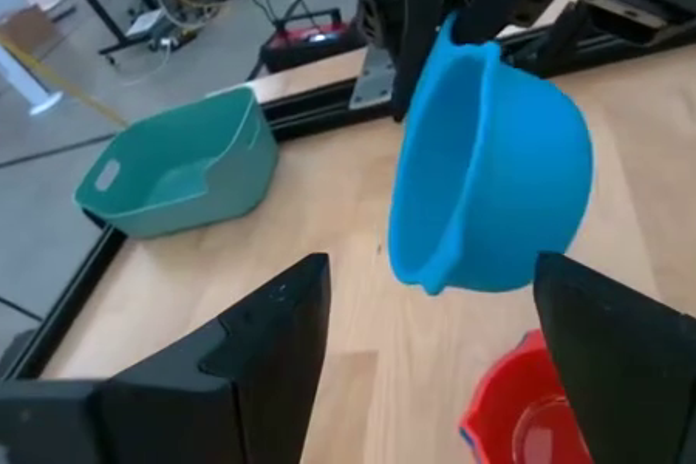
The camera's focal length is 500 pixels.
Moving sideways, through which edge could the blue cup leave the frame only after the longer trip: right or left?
left
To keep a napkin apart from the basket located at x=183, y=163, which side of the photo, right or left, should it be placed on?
right
